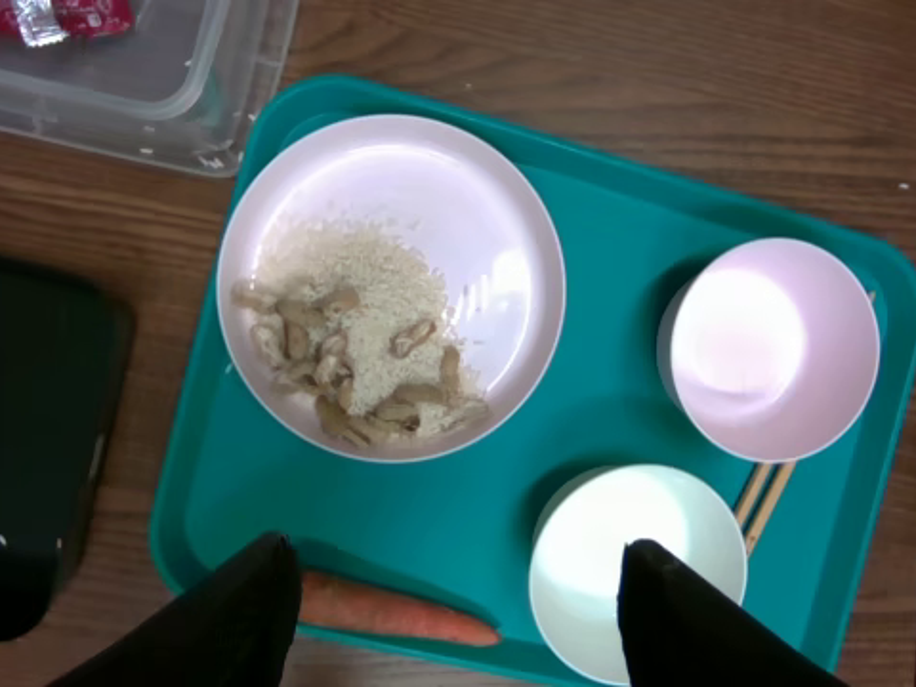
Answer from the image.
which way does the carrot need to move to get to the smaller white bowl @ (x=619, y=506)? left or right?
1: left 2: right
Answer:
2: right
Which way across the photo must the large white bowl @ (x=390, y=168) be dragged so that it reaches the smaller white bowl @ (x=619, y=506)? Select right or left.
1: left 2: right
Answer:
2: right
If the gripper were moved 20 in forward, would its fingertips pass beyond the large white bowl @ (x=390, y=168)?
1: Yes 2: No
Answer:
1: Yes
